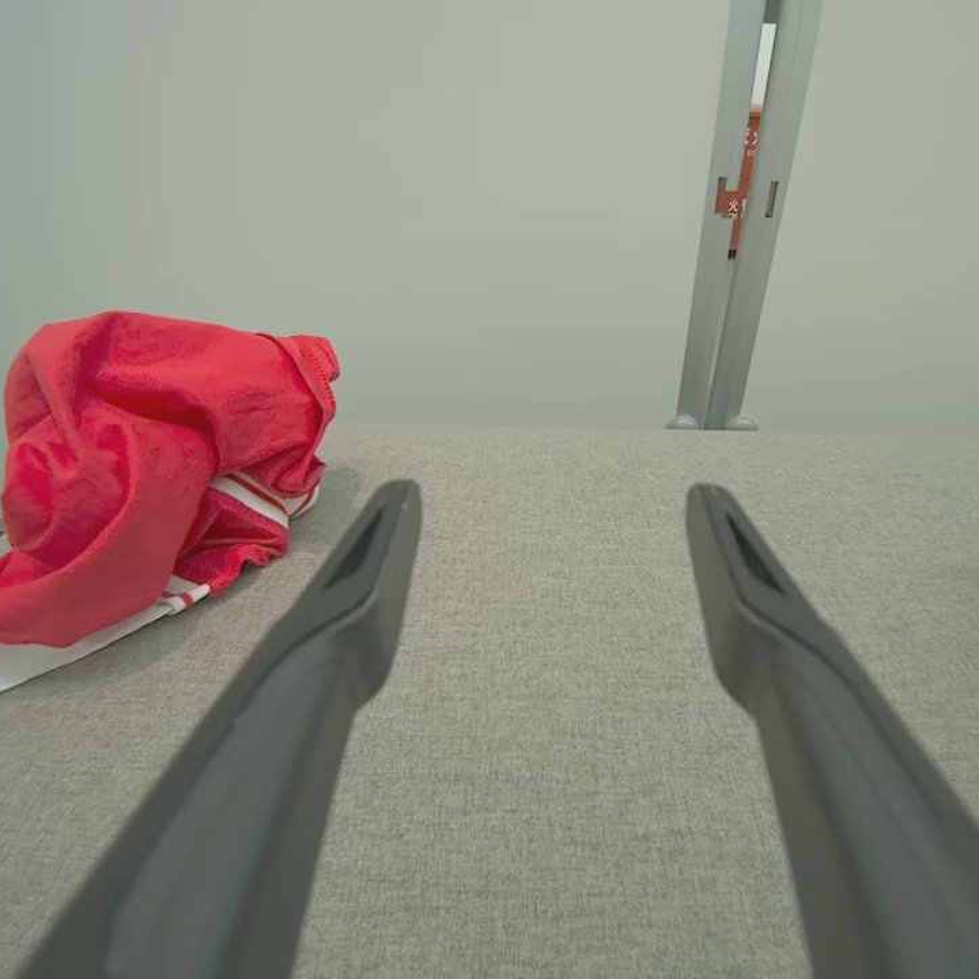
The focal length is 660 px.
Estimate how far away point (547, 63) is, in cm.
60.3
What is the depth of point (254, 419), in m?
0.29
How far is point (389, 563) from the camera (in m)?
0.09
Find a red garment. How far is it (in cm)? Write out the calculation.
Location: (159, 403)
Endpoints: (103, 627), (144, 314)
Apparent size = sqrt((144 - 103)^2 + (627 - 314)^2) = 316 px
True size ≈ 13.2 cm
Depth = focal length * true size / apparent size = 660 * 13.2 / 316 = 27.6 cm
